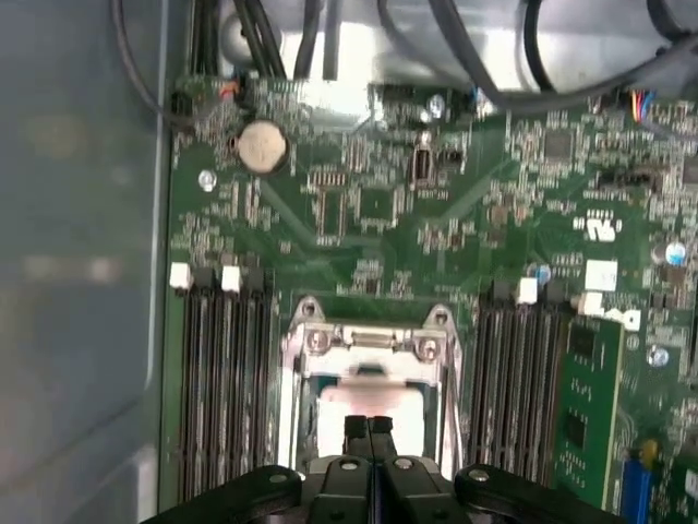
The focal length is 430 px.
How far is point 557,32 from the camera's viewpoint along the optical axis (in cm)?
18.9

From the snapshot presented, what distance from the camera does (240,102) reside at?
172 millimetres

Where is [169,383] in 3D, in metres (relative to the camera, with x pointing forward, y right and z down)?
(0.186, -0.076, 0.050)

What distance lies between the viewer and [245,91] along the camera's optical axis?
0.17m

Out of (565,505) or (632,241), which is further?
(632,241)

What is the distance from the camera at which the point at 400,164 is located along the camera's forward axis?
0.594 ft

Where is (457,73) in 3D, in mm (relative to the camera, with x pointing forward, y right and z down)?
(191, 49, -86)

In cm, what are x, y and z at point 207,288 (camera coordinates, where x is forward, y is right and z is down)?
(17.0, -5.4, 0.9)

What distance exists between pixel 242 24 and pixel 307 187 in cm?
7.9

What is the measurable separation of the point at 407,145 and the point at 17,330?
0.15 metres

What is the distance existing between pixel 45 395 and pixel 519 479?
0.421 ft

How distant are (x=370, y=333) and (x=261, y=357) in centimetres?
4.8

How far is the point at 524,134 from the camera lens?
179 mm

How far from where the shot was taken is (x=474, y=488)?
10.3 centimetres

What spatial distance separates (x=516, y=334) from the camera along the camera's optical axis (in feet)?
0.59

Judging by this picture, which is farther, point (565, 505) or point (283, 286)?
point (283, 286)

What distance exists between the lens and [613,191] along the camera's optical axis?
0.18 m

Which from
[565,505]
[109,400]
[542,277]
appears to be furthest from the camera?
[542,277]

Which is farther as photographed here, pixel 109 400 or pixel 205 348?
pixel 205 348

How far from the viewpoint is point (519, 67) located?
190 mm

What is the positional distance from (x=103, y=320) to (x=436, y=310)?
0.13 metres

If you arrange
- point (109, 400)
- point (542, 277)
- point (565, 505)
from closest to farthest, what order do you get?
point (565, 505) < point (109, 400) < point (542, 277)

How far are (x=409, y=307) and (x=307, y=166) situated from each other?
73 millimetres
